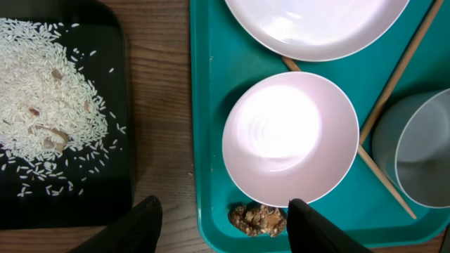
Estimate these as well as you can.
Question: Suppose the round white plate at (311,30) moved straight down the image without any sideways drift. Would it end up in the left half of the frame?
Answer: no

Question: If the round white plate at (311,30) were pushed directly toward the centre of the photo, which way would it move in the image, left or right?
Answer: left

